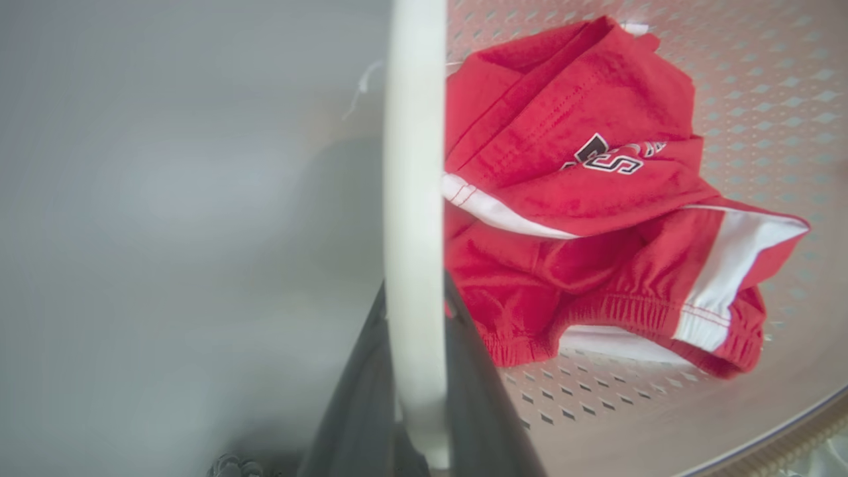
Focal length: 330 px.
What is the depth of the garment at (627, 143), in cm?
17.2
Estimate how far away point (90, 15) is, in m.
0.154
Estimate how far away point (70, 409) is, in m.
0.181
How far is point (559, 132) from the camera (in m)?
0.178
